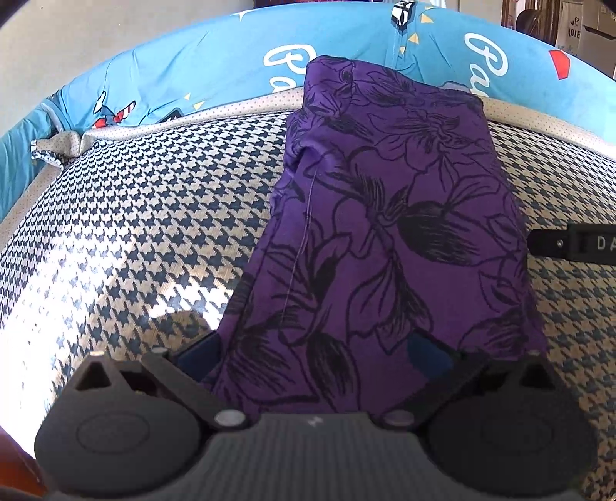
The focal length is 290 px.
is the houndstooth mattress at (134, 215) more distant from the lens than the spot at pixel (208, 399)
Yep
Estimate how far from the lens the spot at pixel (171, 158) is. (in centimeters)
34.9 centimeters
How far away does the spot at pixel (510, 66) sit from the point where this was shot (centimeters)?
30.8 centimeters
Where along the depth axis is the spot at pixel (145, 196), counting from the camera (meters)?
0.306 meters
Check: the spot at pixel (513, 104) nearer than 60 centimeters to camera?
Yep
